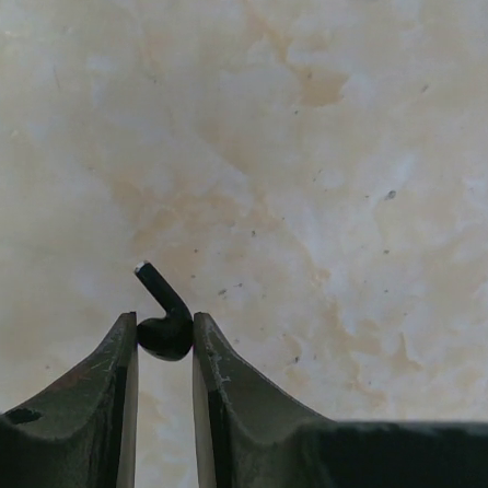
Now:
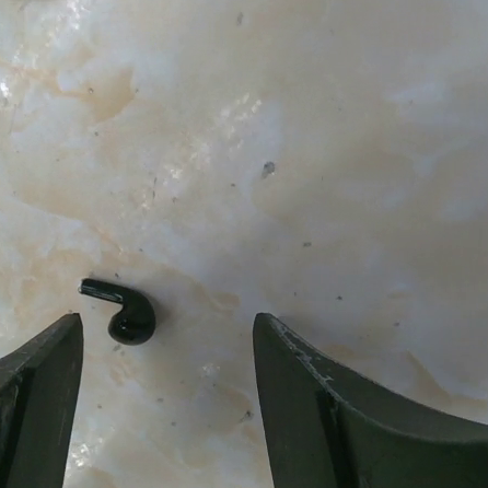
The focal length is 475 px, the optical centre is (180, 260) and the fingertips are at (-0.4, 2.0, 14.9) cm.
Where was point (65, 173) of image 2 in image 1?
[254, 131]
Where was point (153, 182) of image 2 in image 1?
[319, 171]
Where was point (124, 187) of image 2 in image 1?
[295, 165]
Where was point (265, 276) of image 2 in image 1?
[353, 265]
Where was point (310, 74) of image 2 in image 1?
[438, 146]
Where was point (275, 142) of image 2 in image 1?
[402, 179]
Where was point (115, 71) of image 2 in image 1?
[335, 72]
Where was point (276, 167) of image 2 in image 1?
[395, 196]
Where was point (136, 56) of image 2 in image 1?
[354, 70]
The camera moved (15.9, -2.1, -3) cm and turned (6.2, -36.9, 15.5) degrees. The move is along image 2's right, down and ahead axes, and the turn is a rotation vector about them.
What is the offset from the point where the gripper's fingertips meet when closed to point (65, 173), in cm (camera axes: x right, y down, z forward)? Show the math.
Match in image 1: (254, 131)
Lens distortion: small
With the camera's turn undone = (254, 131) rotated by (-6.2, 36.9, -15.5) degrees = (599, 78)
Disparity in x = 599 − 65 = 534 px
Pixels from centre = 599 − 180 = 419 px
Depth = (focal length × move right − pixels from centre × move ahead) / disparity = (475 × 15.9 − 419 × (-3)) / 534 = (7552.5 − (-1257)) / 534 = 8809.5 / 534 = 16.5 cm
Right of the camera = (x − centre x) × depth / focal length = (65 − 180) × 16.5 / 475 = -4.0 cm
Down from the camera = (y − centre y) × depth / focal length = (173 − 260) × 16.5 / 475 = -3.0 cm
Offset = (right, down, depth) − fingertips = (-4.0, -3.0, 16.5) − (-0.4, 2.0, 14.9) = (-3.6, -5.0, 1.6) cm
Between the fingers? no
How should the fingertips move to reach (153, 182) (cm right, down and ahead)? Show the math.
Match in image 1: (319, 171)
Lens distortion: small
With the camera's turn undone = (319, 171) rotated by (-6.2, 36.9, -15.5) degrees = (748, 83)
Disparity in x = 748 − 153 = 595 px
Pixels from centre = 748 − 180 = 568 px
Depth = (focal length × move right − pixels from centre × move ahead) / disparity = (475 × 15.9 − 568 × (-3)) / 595 = (7552.5 − (-1704)) / 595 = 9256.5 / 595 = 15.6 cm
Right of the camera = (x − centre x) × depth / focal length = (153 − 180) × 15.6 / 475 = -0.9 cm
Down from the camera = (y − centre y) × depth / focal length = (182 − 260) × 15.6 / 475 = -2.6 cm
Offset = (right, down, depth) − fingertips = (-0.9, -2.6, 15.6) − (-0.4, 2.0, 14.9) = (-0.5, -4.6, 0.7) cm
Between the fingers? no
